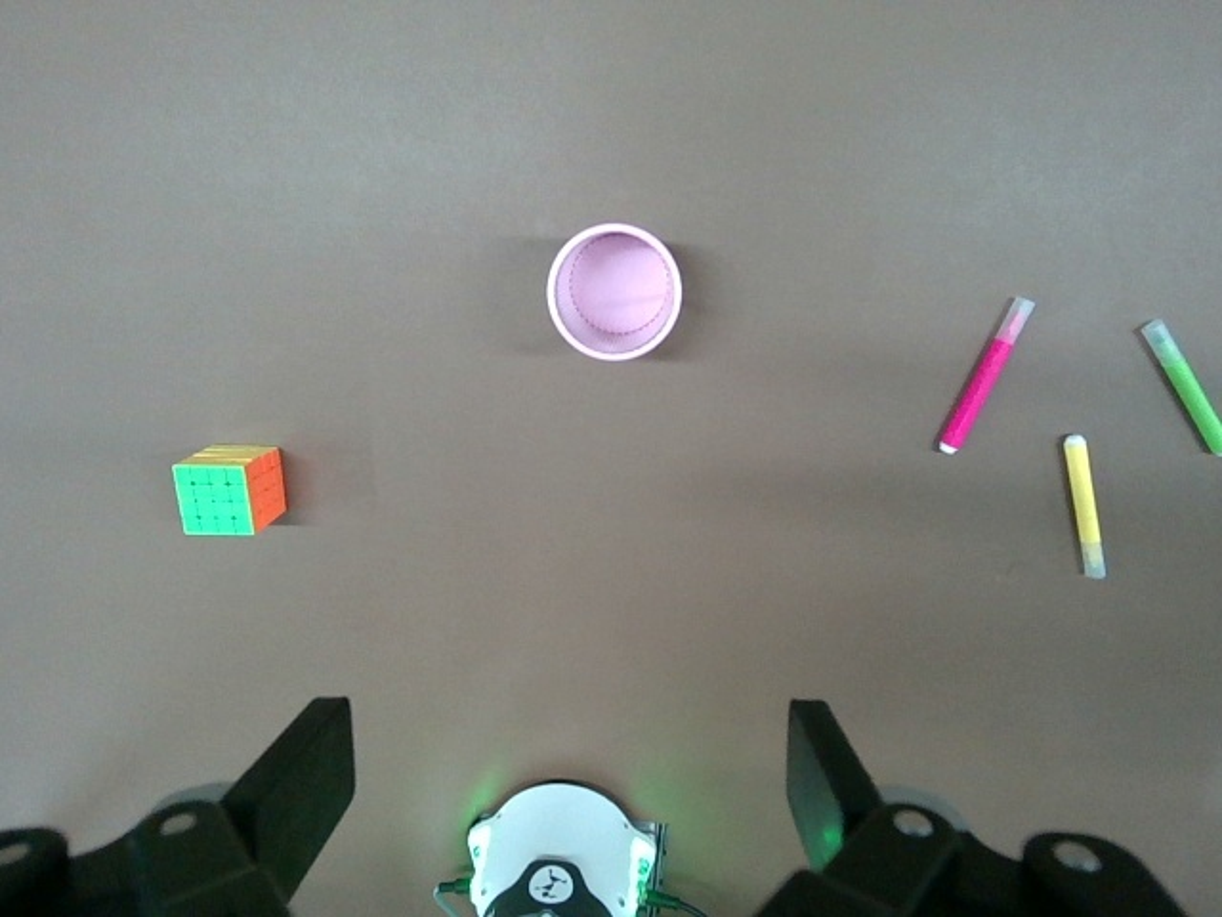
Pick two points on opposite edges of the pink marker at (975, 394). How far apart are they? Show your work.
Real span ~ 13.4 cm
Edge pixels: (945, 453), (1025, 298)
Span in pixels = sqrt((1025 - 945)**2 + (453 - 298)**2) = 174 px
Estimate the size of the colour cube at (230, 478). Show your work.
Real span ~ 7.5 cm
Edge pixels: (230, 446), (230, 535)
Span in pixels = 535 - 446 = 89 px
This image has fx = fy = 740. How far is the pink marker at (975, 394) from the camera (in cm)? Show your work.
Distance = focal length * real span / span in pixels = 740 * 13.4 / 174 = 57.0 cm
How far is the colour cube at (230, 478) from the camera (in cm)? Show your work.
Distance = focal length * real span / span in pixels = 740 * 7.5 / 89 = 62.4 cm
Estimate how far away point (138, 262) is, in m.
0.595
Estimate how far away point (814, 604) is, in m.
0.664
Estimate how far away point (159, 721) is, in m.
0.726
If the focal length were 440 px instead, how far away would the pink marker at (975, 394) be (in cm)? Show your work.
Distance = focal length * real span / span in pixels = 440 * 13.4 / 174 = 33.9 cm
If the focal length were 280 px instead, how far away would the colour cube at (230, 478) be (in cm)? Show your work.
Distance = focal length * real span / span in pixels = 280 * 7.5 / 89 = 23.6 cm
